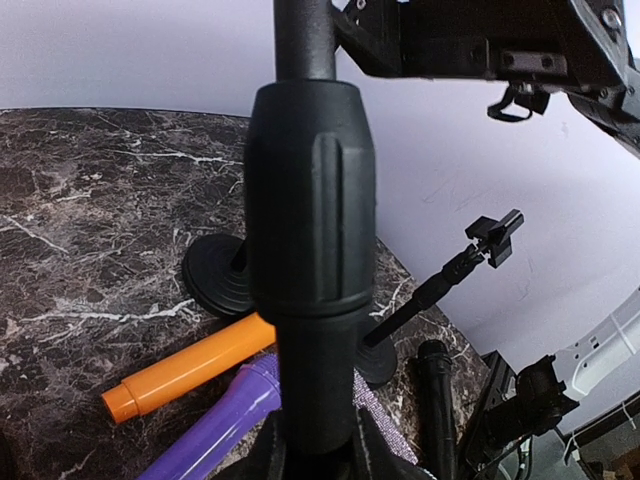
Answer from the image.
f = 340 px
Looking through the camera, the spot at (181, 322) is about 305mm away.
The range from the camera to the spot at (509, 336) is 584mm.
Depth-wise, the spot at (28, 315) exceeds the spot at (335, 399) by 150mm.
